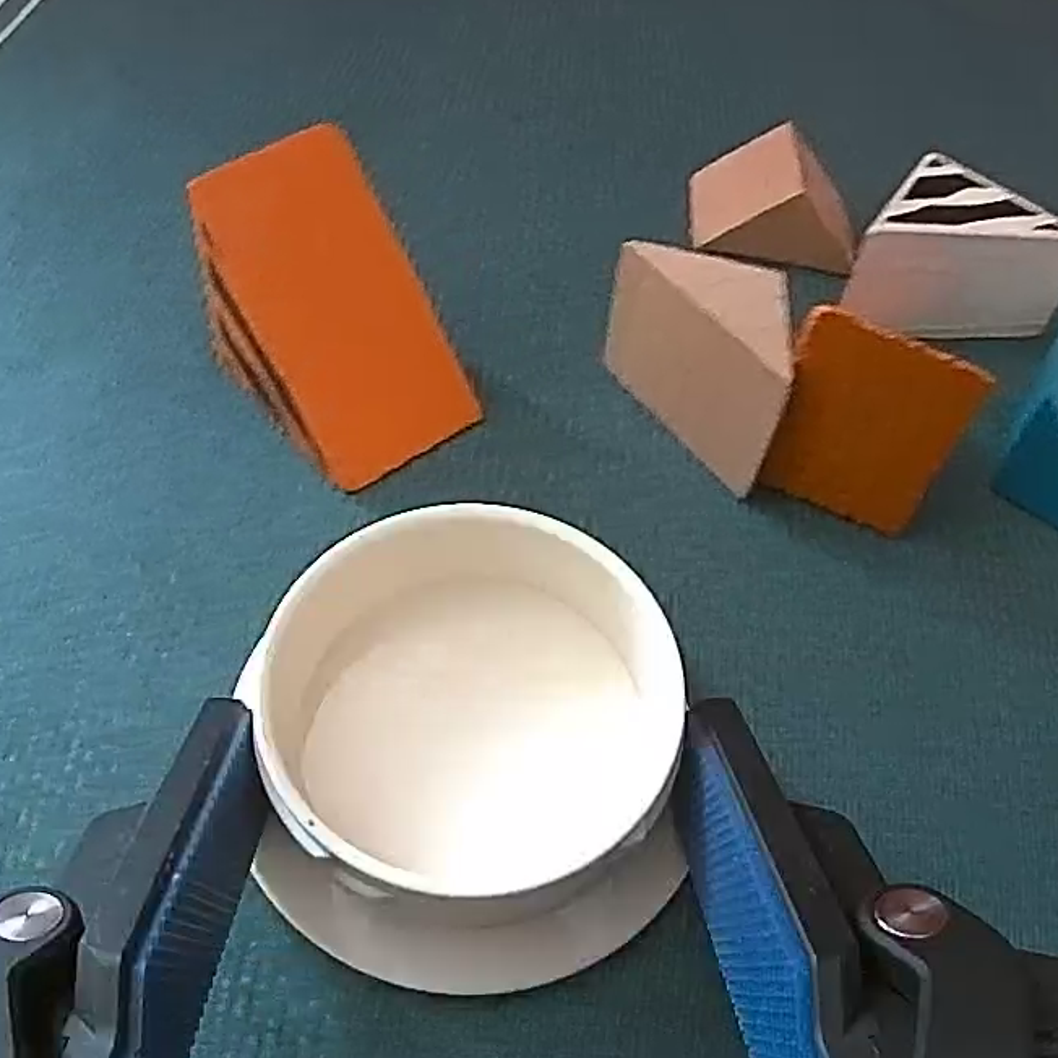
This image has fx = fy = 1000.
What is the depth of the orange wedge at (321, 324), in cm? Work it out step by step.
Actual size ≈ 5.9 cm
Edge pixels: (237, 158), (395, 471)
Size in pixels = sqrt((395 - 237)^2 + (471 - 158)^2) = 351 px
Distance from the camera = focal length * actual size / size in pixels = 1000 * 5.9 / 351 = 16.8 cm
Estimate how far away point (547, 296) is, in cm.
20.2
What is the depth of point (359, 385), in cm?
16.7
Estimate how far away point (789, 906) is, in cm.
8.0
